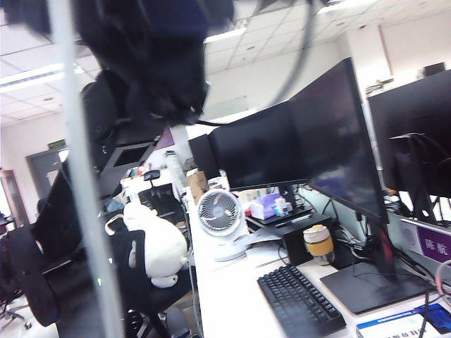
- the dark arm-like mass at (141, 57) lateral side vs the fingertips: left
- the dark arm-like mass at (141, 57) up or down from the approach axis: up
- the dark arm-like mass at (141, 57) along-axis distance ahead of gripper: 3.6 inches
